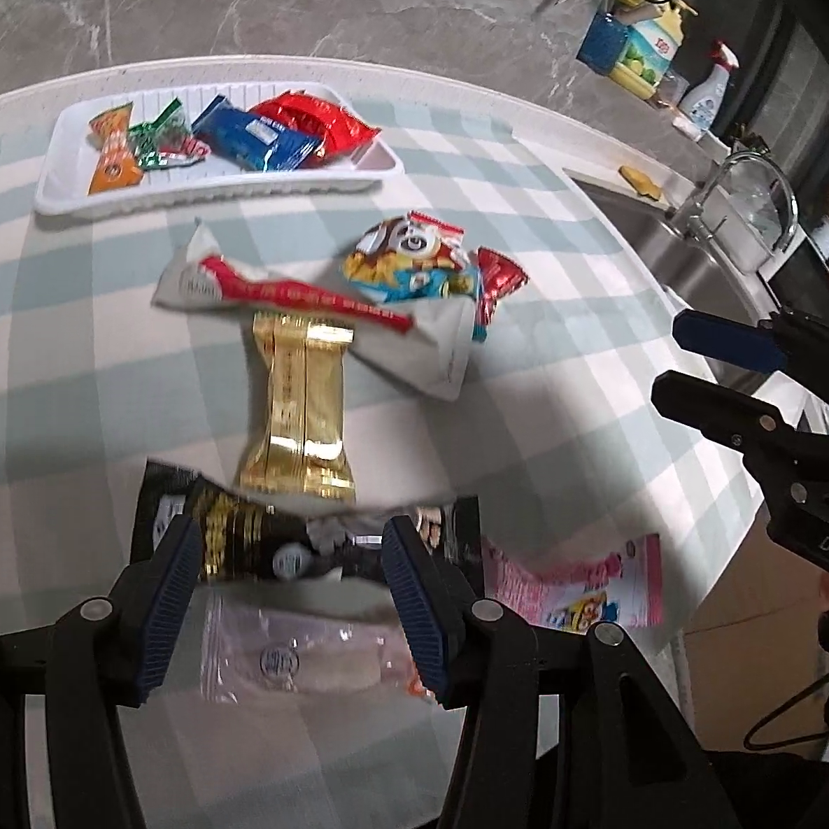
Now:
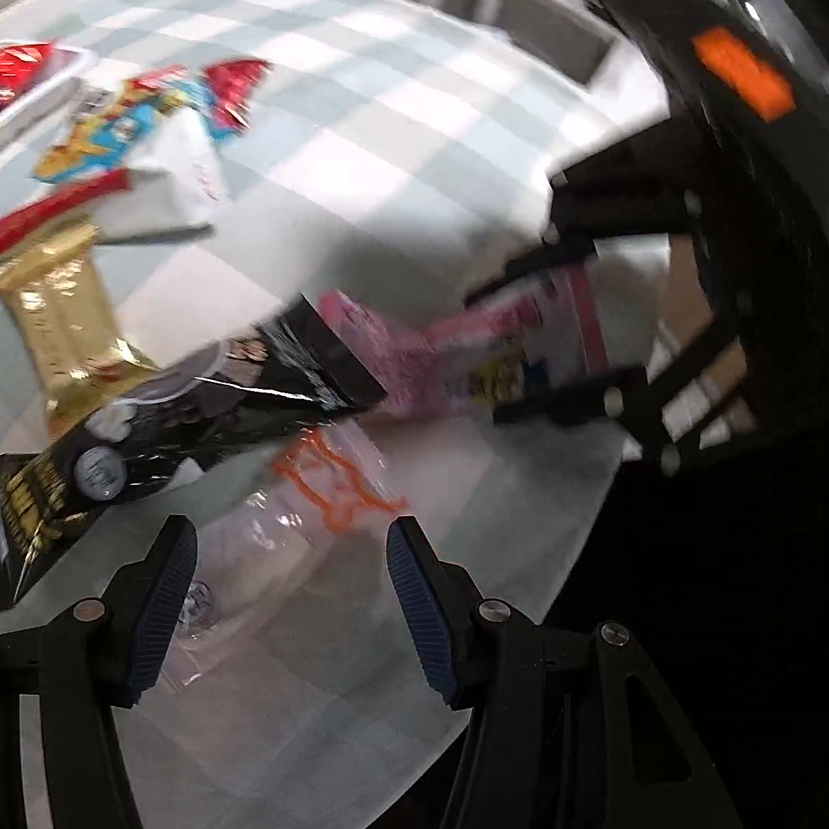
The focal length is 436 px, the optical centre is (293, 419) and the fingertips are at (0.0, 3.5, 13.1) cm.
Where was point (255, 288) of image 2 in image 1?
[440, 466]
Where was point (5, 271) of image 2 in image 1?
[271, 320]
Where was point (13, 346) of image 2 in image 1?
[242, 380]
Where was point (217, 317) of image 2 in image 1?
[405, 470]
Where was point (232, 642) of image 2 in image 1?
[280, 701]
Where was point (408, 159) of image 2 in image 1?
[581, 424]
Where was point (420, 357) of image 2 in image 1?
[536, 594]
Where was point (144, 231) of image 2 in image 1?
[388, 369]
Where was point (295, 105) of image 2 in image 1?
[527, 326]
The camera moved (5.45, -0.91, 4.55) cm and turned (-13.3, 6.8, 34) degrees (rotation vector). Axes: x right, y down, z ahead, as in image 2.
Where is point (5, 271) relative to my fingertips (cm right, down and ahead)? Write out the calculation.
Match in image 1: (271, 320)
Lens distortion: too large to triangulate
Depth by eye ≈ 17.0 cm
Right of the camera ≈ -14.0 cm
Down from the camera ≈ -7.3 cm
From the fingertips = (right, down, depth) − fingertips = (-14.0, -7.3, 17.0) − (0.0, 3.5, 13.1) = (-14.0, -10.8, 3.9) cm
Is that point where the fingertips would close? no
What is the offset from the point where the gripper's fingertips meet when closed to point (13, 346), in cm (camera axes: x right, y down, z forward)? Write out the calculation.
Match in image 1: (242, 380)
Lens distortion: too large to triangulate
Depth by eye ≈ 16.8 cm
Right of the camera ≈ -12.8 cm
Down from the camera ≈ -3.3 cm
From the fingertips = (right, down, depth) − fingertips = (-12.8, -3.3, 16.8) − (0.0, 3.5, 13.1) = (-12.8, -6.8, 3.7) cm
Is that point where the fingertips would close? no
